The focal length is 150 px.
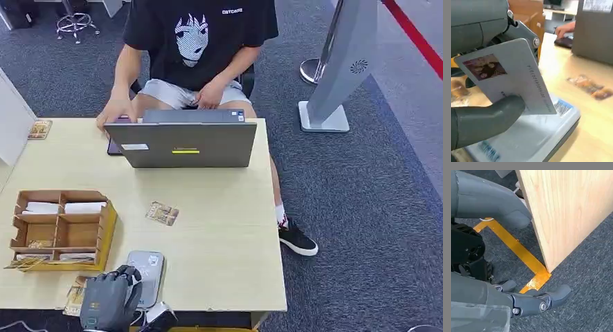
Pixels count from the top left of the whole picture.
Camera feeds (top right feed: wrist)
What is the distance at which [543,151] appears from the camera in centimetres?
13.8

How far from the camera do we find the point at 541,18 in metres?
0.329

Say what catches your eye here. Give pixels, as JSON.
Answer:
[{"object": "card", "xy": [511, 77]}]

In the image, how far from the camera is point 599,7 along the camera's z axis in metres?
0.362

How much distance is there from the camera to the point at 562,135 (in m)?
0.158
